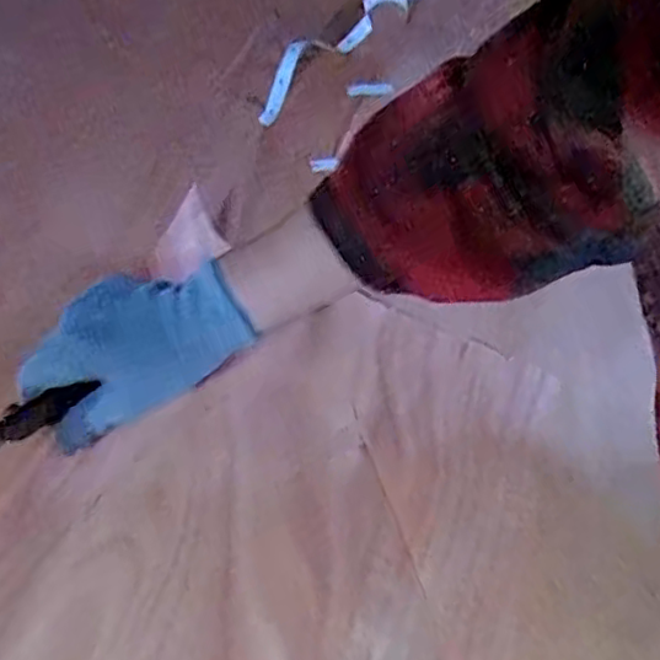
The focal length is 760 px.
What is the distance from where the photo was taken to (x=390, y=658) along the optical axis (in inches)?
16.64

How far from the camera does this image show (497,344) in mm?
562

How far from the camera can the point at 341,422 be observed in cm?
51.1

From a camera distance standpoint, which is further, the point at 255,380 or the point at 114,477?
the point at 255,380

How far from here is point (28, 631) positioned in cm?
39.6

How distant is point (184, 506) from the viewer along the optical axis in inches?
18.22

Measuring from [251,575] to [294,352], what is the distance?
0.16m

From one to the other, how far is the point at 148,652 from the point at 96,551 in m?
0.06

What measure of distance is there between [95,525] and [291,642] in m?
0.13

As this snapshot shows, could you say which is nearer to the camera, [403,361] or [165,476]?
[165,476]

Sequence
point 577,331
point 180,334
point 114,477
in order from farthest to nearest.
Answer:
point 577,331, point 114,477, point 180,334

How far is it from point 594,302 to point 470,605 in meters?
0.25

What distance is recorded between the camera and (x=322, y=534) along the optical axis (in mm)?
459

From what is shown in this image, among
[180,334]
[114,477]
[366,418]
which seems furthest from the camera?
[366,418]

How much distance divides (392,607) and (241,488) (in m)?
0.11

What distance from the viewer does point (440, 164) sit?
16.13 inches

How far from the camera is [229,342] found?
1.403ft

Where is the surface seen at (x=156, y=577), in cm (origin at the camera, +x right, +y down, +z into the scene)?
(-9.8, 14.0, 43.3)

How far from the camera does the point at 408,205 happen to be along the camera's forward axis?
41.7 centimetres

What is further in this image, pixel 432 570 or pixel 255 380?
pixel 255 380

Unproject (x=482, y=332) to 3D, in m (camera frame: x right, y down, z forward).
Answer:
(0.112, 0.002, 0.568)

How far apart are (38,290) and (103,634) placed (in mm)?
289

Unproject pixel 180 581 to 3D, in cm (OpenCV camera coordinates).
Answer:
(-8.5, 14.2, 43.4)
